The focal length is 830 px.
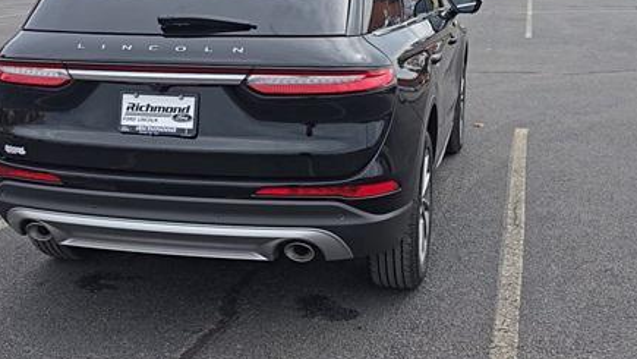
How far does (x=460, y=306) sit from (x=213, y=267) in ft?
4.24

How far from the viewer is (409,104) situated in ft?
11.5

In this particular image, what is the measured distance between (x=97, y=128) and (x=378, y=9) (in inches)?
52.1

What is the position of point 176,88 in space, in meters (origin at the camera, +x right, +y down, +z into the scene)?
(-0.55, -0.35, 3.16)

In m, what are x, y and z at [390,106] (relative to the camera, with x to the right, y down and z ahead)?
(0.28, -0.29, 3.26)

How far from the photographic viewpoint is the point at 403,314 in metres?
3.76

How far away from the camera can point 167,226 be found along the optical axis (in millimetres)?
3236

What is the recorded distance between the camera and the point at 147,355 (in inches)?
134

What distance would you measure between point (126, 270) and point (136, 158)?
1.22 metres

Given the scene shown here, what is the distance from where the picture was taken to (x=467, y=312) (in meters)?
3.77

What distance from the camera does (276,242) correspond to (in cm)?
321

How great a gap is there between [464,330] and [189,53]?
1663mm

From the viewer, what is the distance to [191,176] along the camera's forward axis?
3.22m

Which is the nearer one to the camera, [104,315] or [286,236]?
[286,236]

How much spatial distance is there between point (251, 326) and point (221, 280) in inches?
20.7

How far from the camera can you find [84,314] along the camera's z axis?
377 centimetres

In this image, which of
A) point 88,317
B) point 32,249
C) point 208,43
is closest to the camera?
point 208,43

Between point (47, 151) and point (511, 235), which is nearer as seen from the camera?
point (47, 151)

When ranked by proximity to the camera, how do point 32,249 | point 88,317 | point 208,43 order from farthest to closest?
point 32,249 > point 88,317 > point 208,43

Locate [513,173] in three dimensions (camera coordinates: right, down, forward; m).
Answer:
(1.39, -0.04, 5.93)

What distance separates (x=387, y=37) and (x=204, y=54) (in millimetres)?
864

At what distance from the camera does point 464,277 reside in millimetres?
4147

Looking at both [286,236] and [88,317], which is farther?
[88,317]
